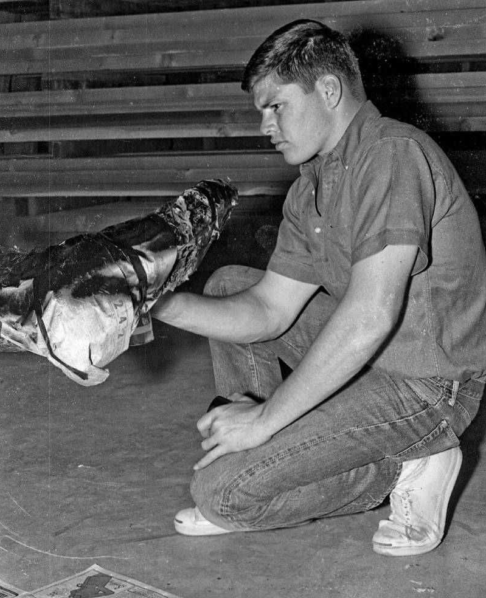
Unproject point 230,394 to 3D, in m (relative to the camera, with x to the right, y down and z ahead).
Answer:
(-0.03, 0.20, 1.63)

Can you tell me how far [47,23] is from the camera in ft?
7.58

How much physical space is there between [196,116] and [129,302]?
1.64m

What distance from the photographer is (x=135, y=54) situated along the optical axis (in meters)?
2.63

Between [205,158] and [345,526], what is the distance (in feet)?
5.31

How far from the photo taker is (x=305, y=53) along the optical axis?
140 centimetres

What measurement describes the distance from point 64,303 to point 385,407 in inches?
23.0

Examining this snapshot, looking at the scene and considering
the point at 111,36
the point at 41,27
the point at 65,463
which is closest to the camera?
the point at 65,463

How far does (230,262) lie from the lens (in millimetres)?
3257

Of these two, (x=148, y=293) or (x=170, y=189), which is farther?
(x=170, y=189)

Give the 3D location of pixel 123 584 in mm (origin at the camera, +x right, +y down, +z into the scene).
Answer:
(-206, 493, 1323)

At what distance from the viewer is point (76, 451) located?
74.8 inches

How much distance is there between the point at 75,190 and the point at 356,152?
1.30 metres

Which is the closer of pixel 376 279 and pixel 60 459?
pixel 376 279

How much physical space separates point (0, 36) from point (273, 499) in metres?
1.48

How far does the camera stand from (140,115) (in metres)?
2.72

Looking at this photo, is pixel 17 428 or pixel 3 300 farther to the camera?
pixel 17 428

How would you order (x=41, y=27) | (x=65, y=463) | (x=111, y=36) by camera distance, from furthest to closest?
(x=111, y=36) → (x=41, y=27) → (x=65, y=463)

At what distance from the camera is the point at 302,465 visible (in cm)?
134

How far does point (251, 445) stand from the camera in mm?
1358

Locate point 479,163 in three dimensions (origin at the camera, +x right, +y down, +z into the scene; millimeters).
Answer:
(791, -453, 2573)

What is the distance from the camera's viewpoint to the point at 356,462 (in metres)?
1.38

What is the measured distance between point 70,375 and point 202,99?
1652mm
